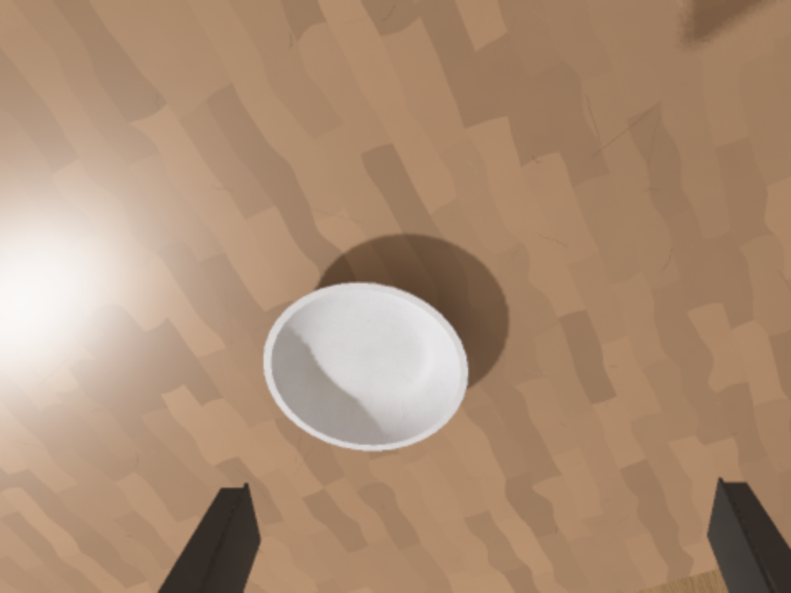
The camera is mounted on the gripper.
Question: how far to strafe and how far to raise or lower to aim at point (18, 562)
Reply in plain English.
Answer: Slide 9.5 in to the left and 7.1 in down.

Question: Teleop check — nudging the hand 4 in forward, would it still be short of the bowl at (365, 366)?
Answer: Yes

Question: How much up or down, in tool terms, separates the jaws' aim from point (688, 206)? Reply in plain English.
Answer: Offset is 0.8 in up.

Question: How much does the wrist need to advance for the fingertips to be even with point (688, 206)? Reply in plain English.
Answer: Roughly 5.4 in ahead of the tips.

